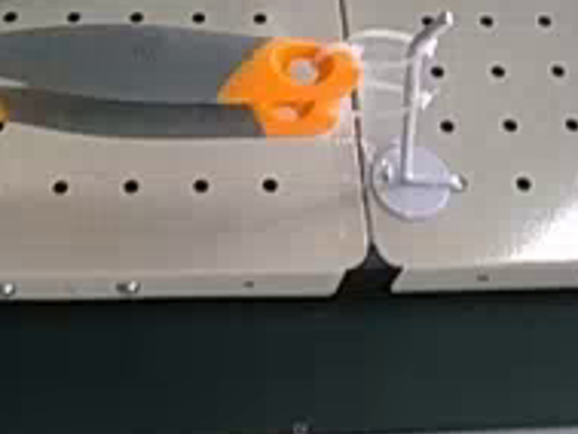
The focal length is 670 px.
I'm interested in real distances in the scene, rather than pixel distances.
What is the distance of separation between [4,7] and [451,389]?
0.864 feet

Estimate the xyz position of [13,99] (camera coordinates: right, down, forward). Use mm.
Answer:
(-89, -38, 206)

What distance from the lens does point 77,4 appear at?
11.97 inches

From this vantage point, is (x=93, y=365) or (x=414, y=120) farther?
(x=93, y=365)

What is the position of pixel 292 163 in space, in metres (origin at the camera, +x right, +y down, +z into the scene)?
(0.001, -0.023, 0.287)

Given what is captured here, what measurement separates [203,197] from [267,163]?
0.104ft

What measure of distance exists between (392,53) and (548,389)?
0.163 m

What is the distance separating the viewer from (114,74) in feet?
0.624

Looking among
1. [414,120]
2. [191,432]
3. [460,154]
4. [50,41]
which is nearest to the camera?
[50,41]

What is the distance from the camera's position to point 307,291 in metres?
0.284

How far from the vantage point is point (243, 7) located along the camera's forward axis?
1.032ft

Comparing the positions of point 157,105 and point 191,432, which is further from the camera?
point 191,432

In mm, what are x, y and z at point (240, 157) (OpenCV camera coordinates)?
(-22, -26, 285)

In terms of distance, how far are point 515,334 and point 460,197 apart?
65 mm

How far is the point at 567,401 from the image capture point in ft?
0.949

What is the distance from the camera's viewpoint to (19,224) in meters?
0.261

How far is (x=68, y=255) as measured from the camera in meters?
0.260

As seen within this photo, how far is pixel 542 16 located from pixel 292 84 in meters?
0.193

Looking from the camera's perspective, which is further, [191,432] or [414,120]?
[191,432]

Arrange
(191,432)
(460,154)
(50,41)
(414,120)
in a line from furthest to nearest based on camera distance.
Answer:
(460,154)
(191,432)
(414,120)
(50,41)

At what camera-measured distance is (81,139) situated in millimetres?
278

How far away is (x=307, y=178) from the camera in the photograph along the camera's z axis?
11.21 inches

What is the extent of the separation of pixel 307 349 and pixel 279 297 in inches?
0.99
